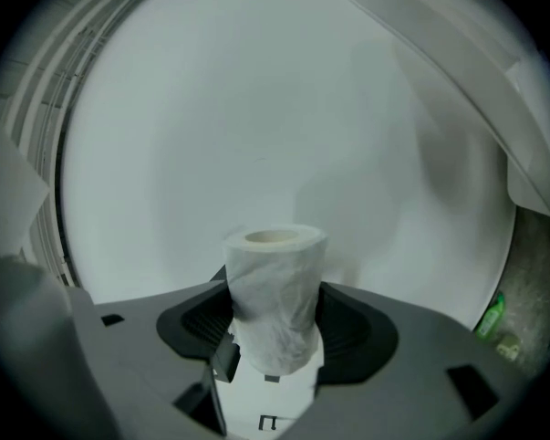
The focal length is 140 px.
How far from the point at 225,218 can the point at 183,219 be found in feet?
0.236

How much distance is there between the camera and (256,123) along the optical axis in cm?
15.2

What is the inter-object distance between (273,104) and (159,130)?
19.2cm

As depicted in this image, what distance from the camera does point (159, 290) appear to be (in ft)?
0.739

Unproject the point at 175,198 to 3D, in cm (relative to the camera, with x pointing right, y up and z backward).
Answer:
(-15.1, 3.1, -18.0)

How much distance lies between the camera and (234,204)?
0.570 feet

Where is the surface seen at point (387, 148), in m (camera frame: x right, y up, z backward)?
(0.156, 0.097, -0.146)

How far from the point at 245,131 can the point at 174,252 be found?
0.717ft

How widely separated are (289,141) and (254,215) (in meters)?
0.104

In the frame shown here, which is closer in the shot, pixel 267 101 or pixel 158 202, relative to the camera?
pixel 267 101

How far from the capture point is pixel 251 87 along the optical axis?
0.139 metres

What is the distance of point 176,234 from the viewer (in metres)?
0.192

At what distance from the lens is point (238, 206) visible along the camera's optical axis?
17.4 centimetres

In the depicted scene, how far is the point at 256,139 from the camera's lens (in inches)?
6.15

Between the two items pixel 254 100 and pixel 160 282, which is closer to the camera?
pixel 254 100

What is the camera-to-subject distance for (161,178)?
0.580ft

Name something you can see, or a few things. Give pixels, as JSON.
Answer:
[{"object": "green bottle", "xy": [493, 314]}, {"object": "new toilet paper roll", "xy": [275, 295]}]
